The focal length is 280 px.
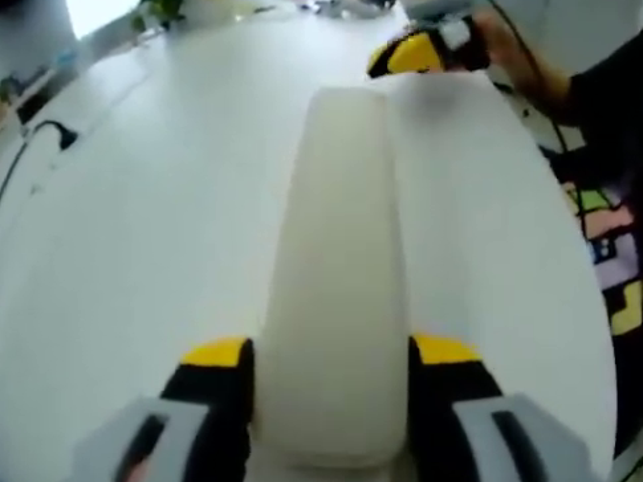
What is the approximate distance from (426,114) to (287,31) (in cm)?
40.0

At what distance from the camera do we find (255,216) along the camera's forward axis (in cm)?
16.9

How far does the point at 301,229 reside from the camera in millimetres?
115

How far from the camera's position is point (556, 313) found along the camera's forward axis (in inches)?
4.70

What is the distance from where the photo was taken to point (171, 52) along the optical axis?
0.440 meters

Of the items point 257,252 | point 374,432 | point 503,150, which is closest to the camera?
point 374,432

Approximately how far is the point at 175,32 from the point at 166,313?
3.073ft

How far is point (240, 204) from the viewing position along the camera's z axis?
0.175 m

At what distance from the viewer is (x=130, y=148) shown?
0.742 ft

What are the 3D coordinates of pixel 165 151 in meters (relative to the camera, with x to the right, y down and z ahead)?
(-0.144, -0.078, 0.216)

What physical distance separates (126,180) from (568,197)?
1.348 ft

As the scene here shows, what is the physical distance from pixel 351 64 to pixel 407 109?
13.2 cm

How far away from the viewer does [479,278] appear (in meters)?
0.138

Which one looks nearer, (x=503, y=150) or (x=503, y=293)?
(x=503, y=293)

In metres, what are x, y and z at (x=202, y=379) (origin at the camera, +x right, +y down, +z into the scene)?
(-0.039, 0.046, 0.077)

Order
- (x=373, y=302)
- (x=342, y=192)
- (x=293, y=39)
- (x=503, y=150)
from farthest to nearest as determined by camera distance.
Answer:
(x=293, y=39), (x=503, y=150), (x=342, y=192), (x=373, y=302)

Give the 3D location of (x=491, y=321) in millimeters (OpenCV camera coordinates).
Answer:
(89, 45, 124)

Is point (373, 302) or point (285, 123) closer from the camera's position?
point (373, 302)

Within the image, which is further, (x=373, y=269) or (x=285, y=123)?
(x=285, y=123)

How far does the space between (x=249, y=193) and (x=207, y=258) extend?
0.174 feet

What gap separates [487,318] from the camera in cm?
12.5

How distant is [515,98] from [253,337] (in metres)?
2.526

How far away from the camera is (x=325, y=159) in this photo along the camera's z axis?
0.134 m
